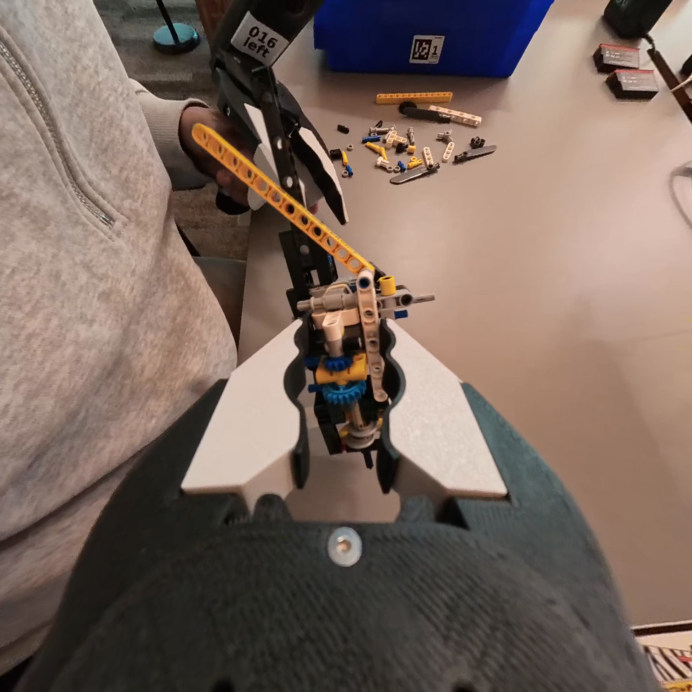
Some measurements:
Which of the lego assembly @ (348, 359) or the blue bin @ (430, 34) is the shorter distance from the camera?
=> The lego assembly.
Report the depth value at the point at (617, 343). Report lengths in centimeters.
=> About 28.3 centimetres.
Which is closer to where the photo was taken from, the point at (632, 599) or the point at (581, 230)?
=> The point at (632, 599).
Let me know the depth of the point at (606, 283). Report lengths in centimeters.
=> About 30.6 centimetres.
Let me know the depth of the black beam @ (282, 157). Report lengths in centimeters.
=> About 14.7 centimetres.
